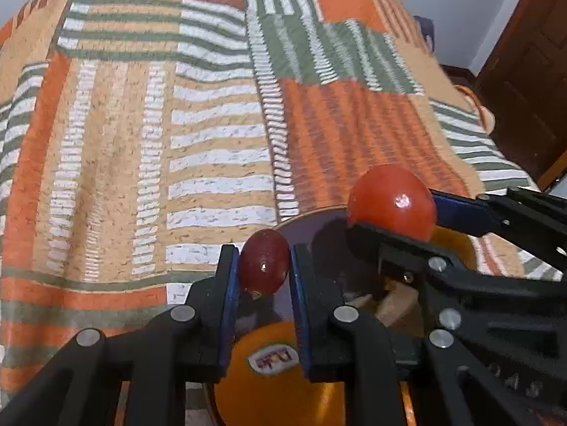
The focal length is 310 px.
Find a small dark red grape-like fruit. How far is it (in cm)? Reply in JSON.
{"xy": [264, 256], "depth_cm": 11.4}
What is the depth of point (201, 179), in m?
0.212
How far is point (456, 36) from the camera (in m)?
1.545
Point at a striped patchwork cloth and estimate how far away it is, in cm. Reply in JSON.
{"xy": [164, 106], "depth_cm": 24.7}
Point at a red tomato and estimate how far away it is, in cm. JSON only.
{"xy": [388, 196], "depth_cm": 12.9}
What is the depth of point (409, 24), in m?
0.458
